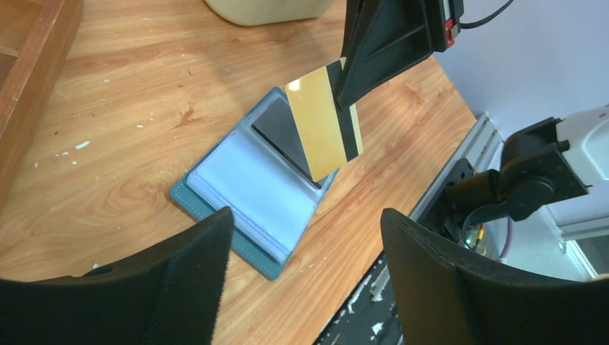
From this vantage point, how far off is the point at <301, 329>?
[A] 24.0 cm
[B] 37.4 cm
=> [A]
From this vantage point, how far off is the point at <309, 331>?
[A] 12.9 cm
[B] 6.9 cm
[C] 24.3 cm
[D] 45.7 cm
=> [C]
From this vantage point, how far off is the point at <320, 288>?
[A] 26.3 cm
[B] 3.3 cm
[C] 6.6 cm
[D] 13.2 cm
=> [A]
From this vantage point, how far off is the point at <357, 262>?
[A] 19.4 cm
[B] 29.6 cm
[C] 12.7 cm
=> [B]
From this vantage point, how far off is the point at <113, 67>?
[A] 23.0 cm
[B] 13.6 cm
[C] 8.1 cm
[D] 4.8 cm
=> [A]
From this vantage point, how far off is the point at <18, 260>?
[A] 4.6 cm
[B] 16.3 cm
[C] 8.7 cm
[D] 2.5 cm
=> [B]
